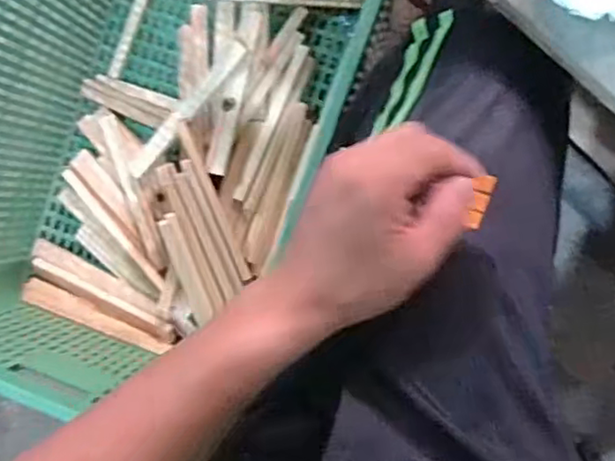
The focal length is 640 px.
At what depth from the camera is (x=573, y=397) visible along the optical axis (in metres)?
0.897

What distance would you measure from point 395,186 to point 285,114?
567 millimetres

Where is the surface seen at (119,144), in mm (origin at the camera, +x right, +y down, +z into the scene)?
(-264, -122, 889)

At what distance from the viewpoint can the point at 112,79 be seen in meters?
0.897

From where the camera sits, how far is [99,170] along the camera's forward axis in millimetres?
903

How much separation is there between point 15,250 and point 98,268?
0.117 m

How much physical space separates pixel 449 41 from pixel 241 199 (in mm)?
443

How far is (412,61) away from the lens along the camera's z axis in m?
0.518

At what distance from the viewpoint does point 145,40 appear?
91.7 centimetres

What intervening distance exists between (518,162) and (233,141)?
19.00 inches

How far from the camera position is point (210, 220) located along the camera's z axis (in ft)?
2.826

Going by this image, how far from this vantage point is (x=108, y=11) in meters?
0.899

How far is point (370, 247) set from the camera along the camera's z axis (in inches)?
13.73

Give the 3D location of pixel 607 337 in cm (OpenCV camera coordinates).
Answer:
(41.1, 14.6, 90.6)

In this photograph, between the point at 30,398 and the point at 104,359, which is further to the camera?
the point at 104,359

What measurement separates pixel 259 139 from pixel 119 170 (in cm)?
20.3

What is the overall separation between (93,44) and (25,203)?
24.3 cm

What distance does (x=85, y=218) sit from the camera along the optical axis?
91.8cm

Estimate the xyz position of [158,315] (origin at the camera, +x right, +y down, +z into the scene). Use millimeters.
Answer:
(-210, 117, 897)
